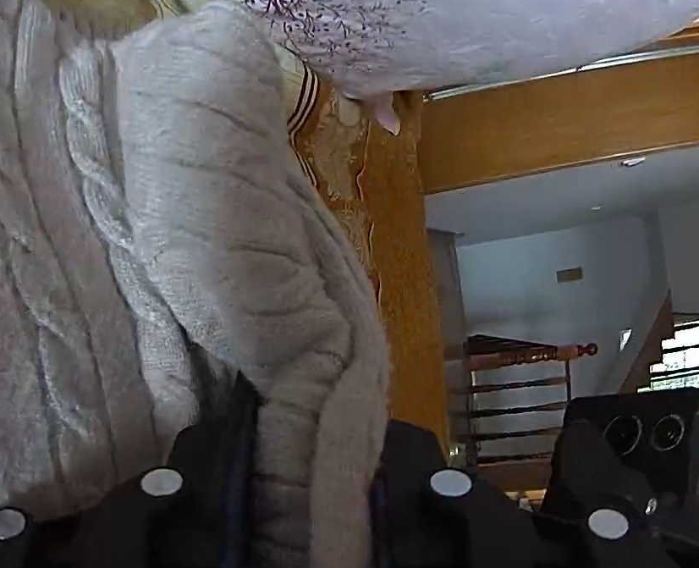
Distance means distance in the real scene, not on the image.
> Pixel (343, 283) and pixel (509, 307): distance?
442.0 centimetres
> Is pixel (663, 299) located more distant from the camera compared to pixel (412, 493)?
yes
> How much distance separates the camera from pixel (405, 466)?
9.0 centimetres
